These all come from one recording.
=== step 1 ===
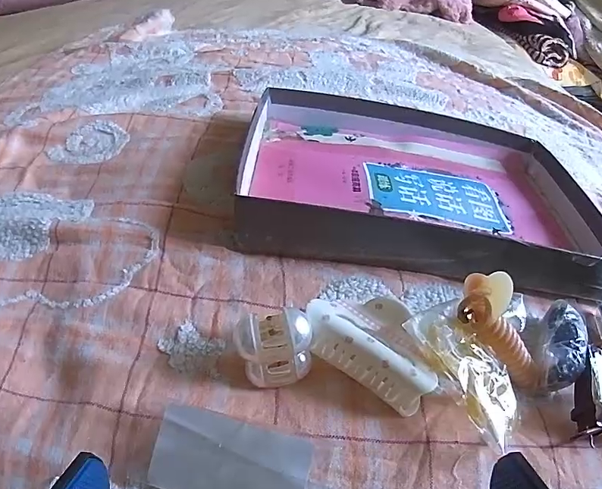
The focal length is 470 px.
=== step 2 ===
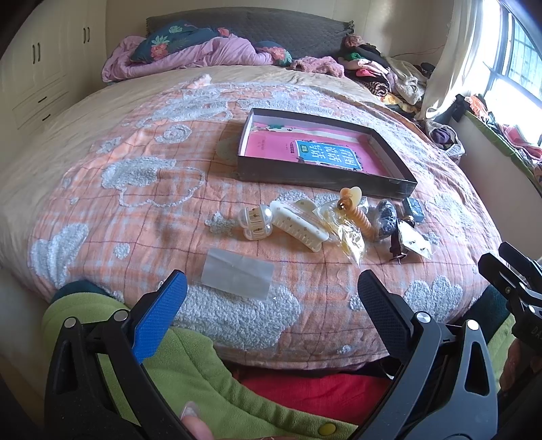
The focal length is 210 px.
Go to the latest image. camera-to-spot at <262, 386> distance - 23.9 cm
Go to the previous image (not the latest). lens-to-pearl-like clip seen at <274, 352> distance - 21.5 cm
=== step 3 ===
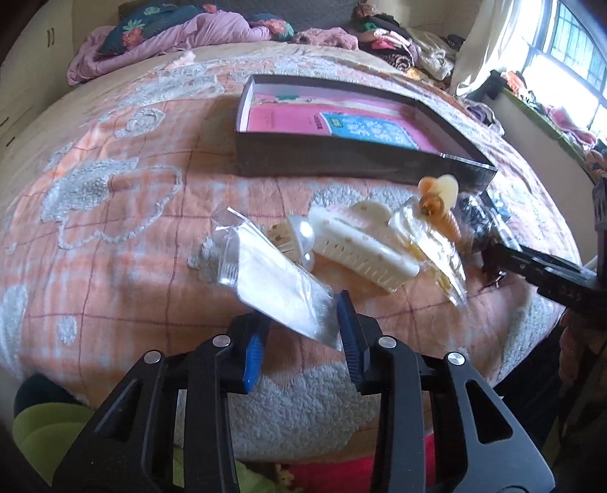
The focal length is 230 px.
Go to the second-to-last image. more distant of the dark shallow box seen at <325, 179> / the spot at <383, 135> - The spot at <383, 135>
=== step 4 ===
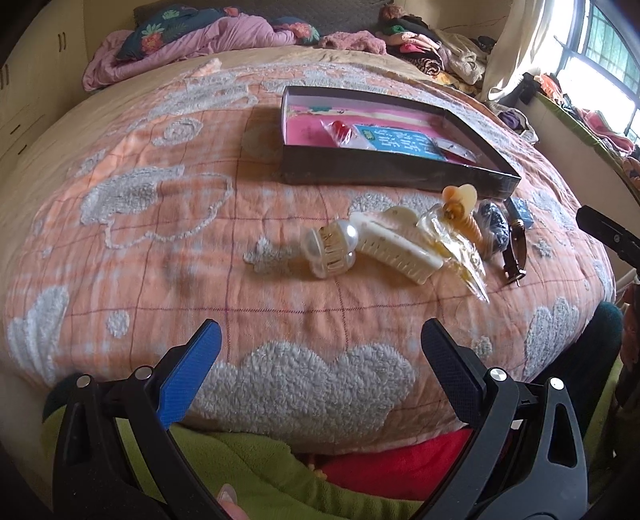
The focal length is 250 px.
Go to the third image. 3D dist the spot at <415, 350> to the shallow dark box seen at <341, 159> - 15.4 cm
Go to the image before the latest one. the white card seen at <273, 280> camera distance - 9.5 cm
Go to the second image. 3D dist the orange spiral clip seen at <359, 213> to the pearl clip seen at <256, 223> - 12.9 cm
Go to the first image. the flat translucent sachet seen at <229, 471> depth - 18.1 cm
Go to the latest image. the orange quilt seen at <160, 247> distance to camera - 17.1 cm
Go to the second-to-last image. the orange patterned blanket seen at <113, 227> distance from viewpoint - 13.9 cm
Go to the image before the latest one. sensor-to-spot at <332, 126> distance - 25.2 cm
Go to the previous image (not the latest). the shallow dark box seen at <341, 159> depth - 18.3 cm
